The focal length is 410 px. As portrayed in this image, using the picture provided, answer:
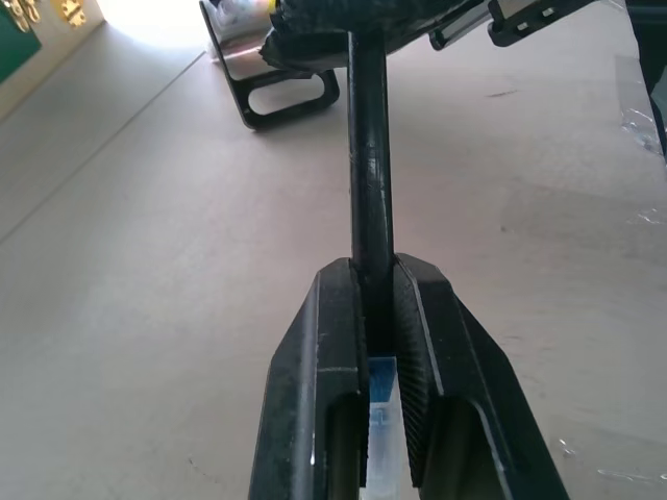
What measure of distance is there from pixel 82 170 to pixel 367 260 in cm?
25.8

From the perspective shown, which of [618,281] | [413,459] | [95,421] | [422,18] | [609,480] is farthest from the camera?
[618,281]

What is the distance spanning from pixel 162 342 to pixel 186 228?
7.1 centimetres

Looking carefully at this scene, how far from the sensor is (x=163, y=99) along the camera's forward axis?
31.7 cm

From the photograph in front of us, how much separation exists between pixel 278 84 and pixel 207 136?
0.208 feet

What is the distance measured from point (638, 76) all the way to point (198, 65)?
340 mm

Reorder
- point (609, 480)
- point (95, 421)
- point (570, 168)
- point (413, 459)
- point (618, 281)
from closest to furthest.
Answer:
point (413, 459), point (609, 480), point (95, 421), point (618, 281), point (570, 168)

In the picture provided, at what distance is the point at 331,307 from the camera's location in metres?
0.072

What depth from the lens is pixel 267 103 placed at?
28.6 cm

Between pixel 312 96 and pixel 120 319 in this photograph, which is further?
pixel 312 96

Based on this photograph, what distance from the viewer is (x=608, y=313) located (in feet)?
0.602

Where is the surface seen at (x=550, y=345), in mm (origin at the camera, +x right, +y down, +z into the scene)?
(93, 40, 176)

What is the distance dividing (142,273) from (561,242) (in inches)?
8.57

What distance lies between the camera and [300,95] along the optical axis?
0.950ft

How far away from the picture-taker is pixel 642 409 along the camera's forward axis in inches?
6.13

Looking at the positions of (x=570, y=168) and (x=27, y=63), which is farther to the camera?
(x=27, y=63)

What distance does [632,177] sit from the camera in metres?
0.236

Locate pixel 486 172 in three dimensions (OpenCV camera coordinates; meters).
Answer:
(0.092, -0.048, 0.248)

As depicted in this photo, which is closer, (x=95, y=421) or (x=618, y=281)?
(x=95, y=421)

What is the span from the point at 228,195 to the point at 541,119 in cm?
21.3

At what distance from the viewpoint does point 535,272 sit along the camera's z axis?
200mm

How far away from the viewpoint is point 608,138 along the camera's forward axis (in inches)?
10.22

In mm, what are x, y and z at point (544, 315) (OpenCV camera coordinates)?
(95, 29, 185)
